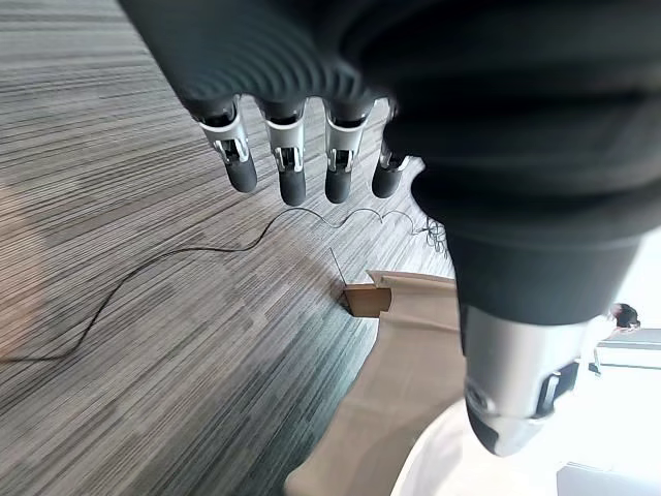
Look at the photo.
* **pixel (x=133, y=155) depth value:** 24.4 inches.
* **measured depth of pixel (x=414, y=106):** 2.4 inches.
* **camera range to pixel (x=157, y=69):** 26.3 inches.
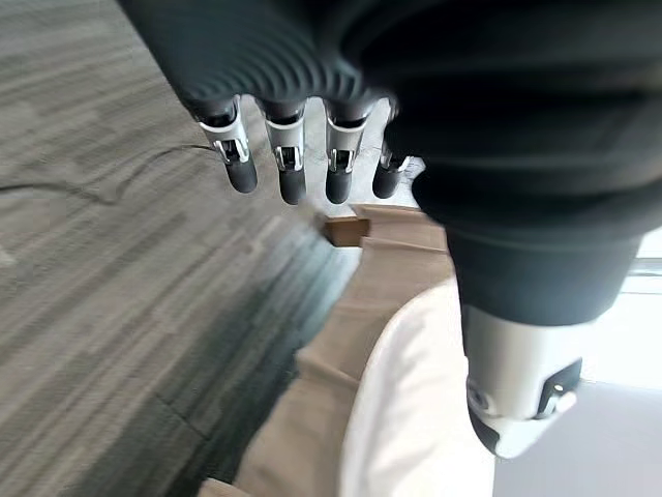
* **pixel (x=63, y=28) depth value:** 21.2 inches.
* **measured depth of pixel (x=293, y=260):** 41.5 inches.
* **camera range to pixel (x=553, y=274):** 2.4 inches.
